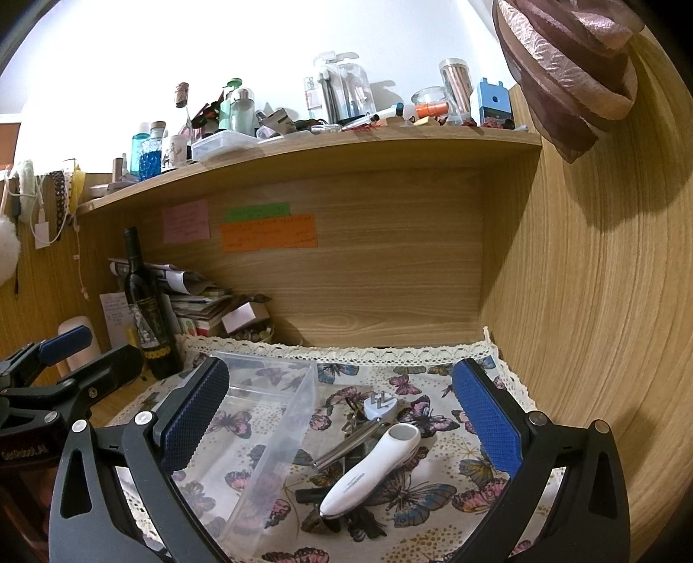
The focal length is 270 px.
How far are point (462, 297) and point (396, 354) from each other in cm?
17.2

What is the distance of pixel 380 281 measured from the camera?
49.6cm

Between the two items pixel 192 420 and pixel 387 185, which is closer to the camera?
pixel 192 420

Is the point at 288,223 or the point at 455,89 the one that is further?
the point at 288,223

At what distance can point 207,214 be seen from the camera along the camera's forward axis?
0.508m

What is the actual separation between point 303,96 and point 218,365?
520mm

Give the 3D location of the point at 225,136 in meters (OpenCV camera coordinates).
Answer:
(-0.121, -0.160, 0.233)

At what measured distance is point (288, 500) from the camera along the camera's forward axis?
19.9cm

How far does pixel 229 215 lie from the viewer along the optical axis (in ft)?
1.647

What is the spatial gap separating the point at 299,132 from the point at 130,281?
1.245ft

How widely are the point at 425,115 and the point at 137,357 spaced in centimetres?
33.9

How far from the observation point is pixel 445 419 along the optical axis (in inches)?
11.64

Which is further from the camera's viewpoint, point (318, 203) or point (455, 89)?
point (318, 203)

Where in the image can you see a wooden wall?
[584, 303]

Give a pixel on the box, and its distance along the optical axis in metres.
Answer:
[259, 438], 0.287 metres

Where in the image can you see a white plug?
(378, 406)

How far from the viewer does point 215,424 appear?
11.91 inches

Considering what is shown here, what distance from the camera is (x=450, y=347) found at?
1.408 ft

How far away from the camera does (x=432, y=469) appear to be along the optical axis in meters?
0.226

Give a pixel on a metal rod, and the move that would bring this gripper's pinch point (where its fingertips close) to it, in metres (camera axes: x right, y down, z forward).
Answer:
(346, 448), offset (0.007, 0.139, 0.125)

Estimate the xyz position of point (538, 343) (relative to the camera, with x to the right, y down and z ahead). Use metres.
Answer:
(0.240, 0.067, 0.253)
